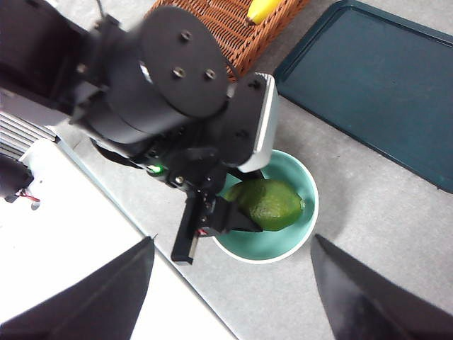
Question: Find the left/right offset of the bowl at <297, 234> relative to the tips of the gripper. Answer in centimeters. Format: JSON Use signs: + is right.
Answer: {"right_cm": 6.6}

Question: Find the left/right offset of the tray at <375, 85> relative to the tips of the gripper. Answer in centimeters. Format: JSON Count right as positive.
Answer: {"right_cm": 17.2}

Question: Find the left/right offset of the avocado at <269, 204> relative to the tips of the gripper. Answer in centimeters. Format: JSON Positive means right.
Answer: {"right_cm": 3.5}

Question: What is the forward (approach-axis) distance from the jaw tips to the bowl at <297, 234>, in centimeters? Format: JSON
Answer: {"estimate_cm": 17.3}

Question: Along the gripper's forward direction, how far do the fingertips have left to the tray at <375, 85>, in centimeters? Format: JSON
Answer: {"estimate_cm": 29.1}

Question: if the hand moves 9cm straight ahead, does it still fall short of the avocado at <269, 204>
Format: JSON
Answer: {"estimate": true}

